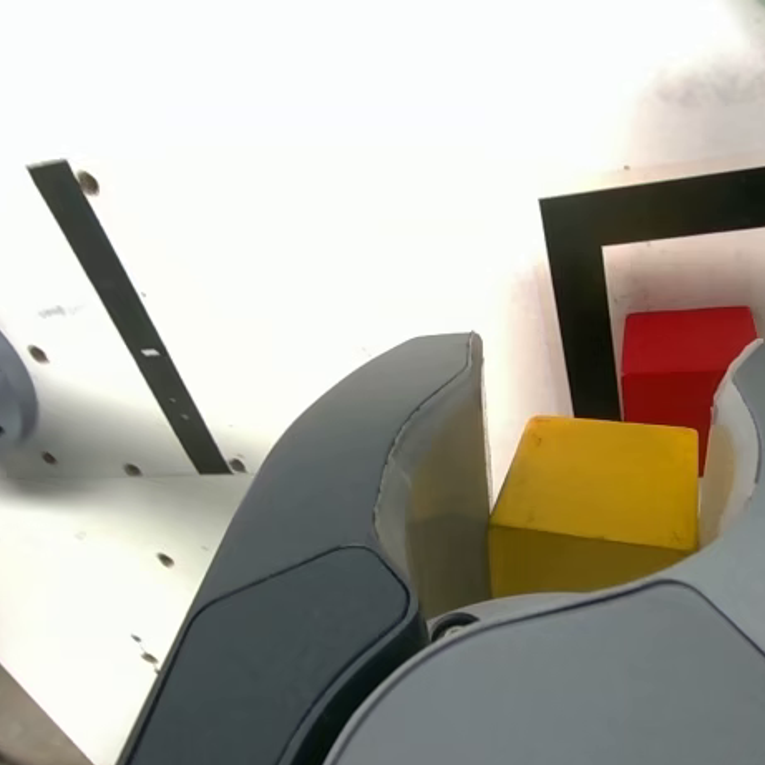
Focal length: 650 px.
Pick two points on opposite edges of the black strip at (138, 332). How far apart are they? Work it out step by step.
Real size ≈ 14.9 cm
Opposite edges: (46, 164), (215, 474)
Size in the image = √((215 - 46)² + (474 - 164)²) = 353 px
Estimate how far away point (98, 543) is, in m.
0.373
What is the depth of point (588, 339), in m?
0.231
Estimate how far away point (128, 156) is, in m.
0.231
